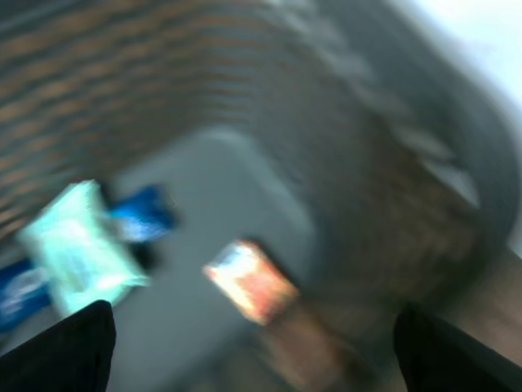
Before the grasp: does the blue packet seen at (143, 217) fit within a 4 inches grip aperture? (Y/N)
Answer:
Y.
Range to the mint-green packet seen at (74, 246)?
Answer:
13.6 inches.
